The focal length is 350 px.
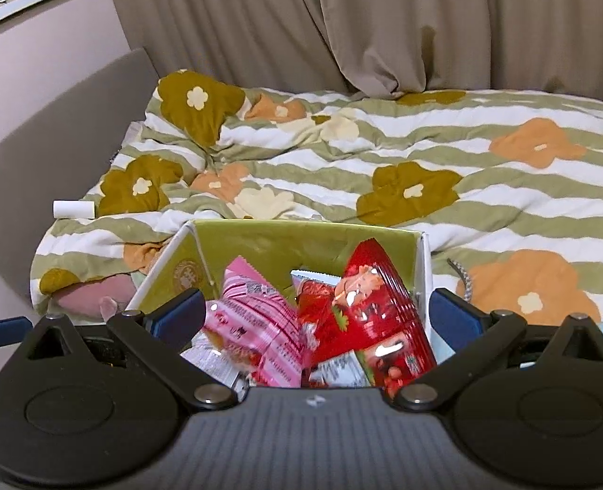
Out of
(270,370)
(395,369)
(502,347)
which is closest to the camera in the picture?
(502,347)

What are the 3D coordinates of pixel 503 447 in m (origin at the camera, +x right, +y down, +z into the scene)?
(0.031, 0.033, 0.041)

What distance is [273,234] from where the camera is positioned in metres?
0.354

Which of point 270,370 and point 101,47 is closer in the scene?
point 270,370

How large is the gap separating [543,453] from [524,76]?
1444 millimetres

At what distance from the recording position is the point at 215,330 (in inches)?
10.16

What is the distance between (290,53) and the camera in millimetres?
1265

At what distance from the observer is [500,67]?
3.482 ft

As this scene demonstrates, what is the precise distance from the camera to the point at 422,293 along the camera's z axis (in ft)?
0.865

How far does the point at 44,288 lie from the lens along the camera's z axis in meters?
0.721

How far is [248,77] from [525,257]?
1.287m

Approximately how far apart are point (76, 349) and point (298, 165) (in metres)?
0.930

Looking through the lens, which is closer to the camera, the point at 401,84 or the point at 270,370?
the point at 270,370

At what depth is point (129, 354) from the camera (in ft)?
0.252

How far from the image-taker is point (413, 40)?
101.7 cm

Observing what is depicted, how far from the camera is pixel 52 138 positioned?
95.2cm

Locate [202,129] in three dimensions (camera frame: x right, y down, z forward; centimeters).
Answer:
(-32.6, -37.1, 107.3)

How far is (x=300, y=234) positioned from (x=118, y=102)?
1.266 meters

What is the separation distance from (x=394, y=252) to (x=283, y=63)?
1262 millimetres

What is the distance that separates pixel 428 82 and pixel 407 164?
0.547 metres

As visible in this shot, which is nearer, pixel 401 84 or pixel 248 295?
pixel 248 295

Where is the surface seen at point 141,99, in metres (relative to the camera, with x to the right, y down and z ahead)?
(-0.705, -0.614, 1.320)

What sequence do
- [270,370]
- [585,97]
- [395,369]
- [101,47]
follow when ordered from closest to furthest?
[395,369] < [270,370] < [585,97] < [101,47]
